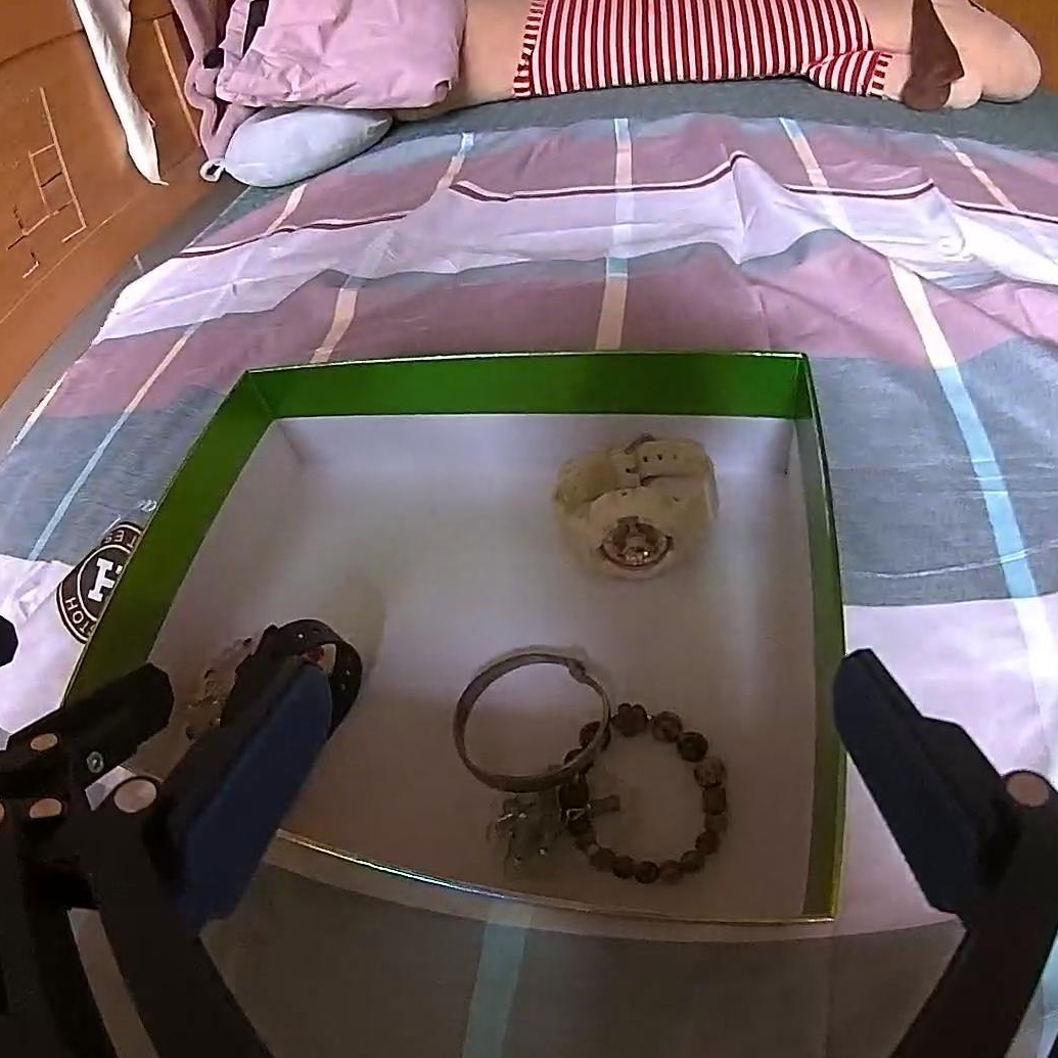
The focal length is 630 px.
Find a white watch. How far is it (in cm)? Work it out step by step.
Position in the image: (637, 507)
Endpoints: (562, 533), (715, 484)
Apparent size = √((715 - 562)² + (533 - 484)²) = 161 px
True size ≈ 6.6 cm
Depth = focal length · true size / apparent size = 630 · 6.6 / 161 = 25.8 cm
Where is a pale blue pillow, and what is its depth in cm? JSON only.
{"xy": [279, 147], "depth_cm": 68.3}
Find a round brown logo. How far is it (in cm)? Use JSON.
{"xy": [92, 582], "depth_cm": 30.2}
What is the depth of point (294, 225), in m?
0.604
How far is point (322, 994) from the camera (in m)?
0.163
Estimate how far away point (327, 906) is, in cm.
18.8
